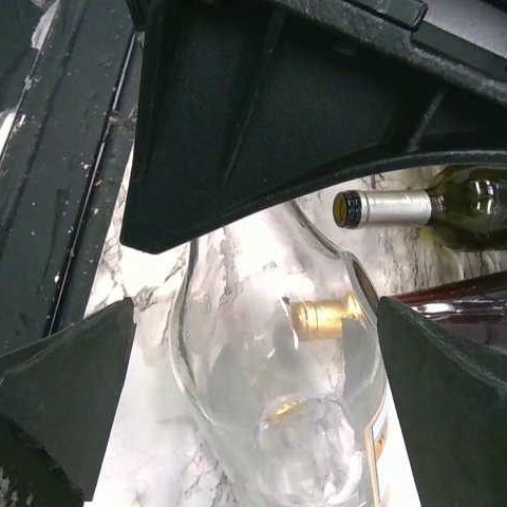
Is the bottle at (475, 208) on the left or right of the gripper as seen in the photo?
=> right
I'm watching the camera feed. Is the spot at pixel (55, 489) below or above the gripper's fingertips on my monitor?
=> below
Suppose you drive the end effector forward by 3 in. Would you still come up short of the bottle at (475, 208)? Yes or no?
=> yes
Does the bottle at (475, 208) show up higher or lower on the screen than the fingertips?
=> higher
